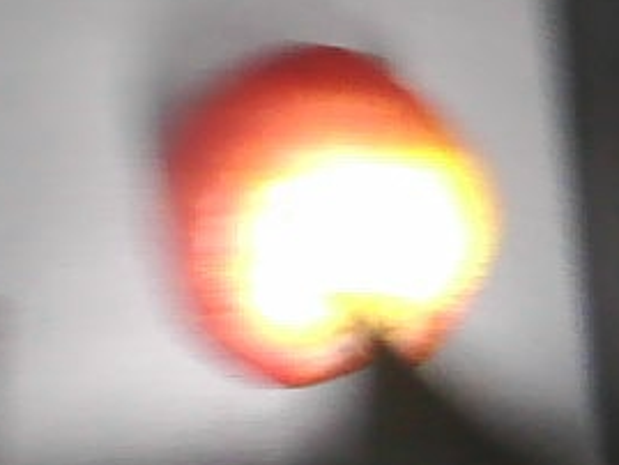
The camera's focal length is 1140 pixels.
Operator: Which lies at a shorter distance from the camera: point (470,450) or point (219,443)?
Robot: point (470,450)
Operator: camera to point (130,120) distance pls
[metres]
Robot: 0.294
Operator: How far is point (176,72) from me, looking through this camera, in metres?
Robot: 0.296
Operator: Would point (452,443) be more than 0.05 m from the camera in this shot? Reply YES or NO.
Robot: YES
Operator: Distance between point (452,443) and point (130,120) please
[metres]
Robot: 0.203
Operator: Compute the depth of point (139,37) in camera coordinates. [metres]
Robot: 0.292
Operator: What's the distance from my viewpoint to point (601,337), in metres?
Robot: 0.316
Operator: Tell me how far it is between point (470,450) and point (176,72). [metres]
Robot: 0.208
